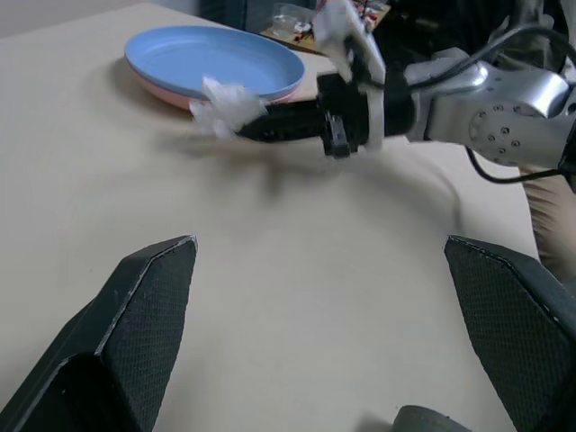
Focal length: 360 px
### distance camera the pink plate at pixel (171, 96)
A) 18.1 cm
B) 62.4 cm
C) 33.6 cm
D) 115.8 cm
C

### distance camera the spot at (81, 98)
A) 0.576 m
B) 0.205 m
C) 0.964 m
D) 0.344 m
D

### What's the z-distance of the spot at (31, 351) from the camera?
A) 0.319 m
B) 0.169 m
B

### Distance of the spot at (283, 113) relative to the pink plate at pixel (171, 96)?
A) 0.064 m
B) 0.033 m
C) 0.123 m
C

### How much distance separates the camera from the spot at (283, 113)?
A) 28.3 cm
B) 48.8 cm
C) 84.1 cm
A

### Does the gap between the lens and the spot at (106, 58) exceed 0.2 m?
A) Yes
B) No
A

